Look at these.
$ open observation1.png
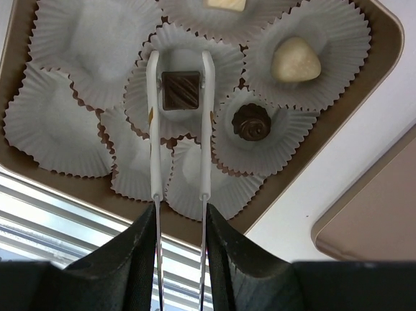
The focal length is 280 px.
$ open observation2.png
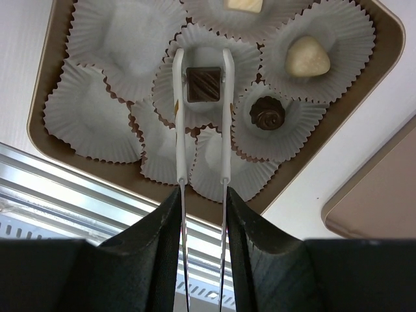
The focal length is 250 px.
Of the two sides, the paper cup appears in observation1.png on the right.
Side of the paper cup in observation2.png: right.
